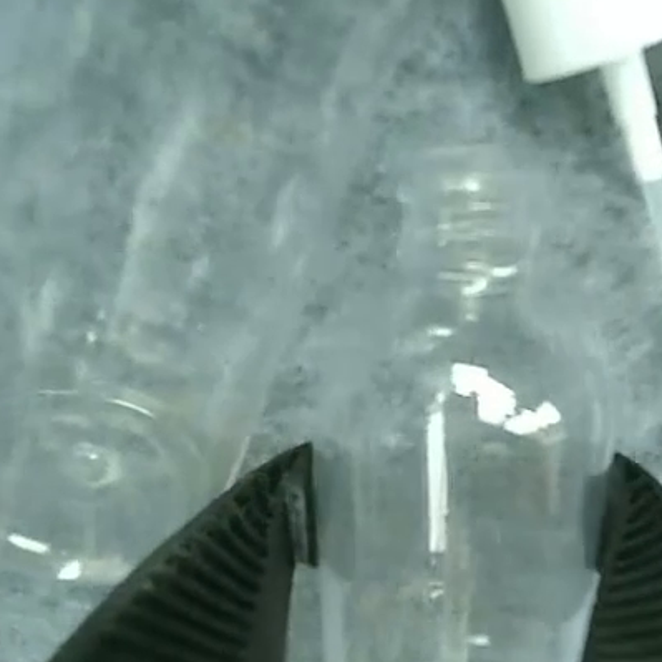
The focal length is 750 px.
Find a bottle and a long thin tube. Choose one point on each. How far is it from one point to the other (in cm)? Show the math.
Bottle: pixel (465, 458), depth ~ 12.0 cm
Long thin tube: pixel (656, 193), depth ~ 11.0 cm
Offset in the image plane ~ 4.9 cm
Depth offset = 12.0 - 11.0 = 1.0 cm
Straight-line distance = sqrt(offset in the image plane**2 + depth offset**2) = sqrt(4.9**2 + 1.0**2) = 5.0 cm
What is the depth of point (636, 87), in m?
0.091
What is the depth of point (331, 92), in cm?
10.5
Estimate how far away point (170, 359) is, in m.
0.123
